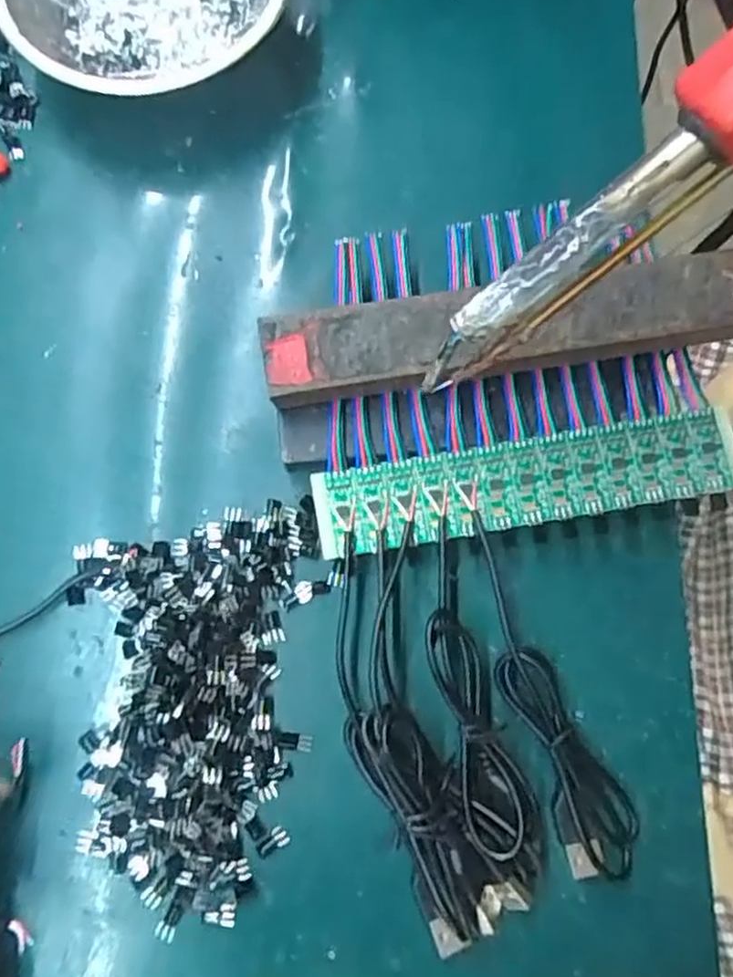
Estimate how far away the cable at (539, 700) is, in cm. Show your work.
Opposite edges: (471, 513), (620, 881)
Physical size ≈ 14.7 cm
Size in pixels = √((620 − 471)² + (881 − 513)²) = 397 px
Focal length ≈ 730 px
Depth = focal length × physical size ÷ size in pixels = 730 × 14.7 ÷ 397 = 27.0 cm
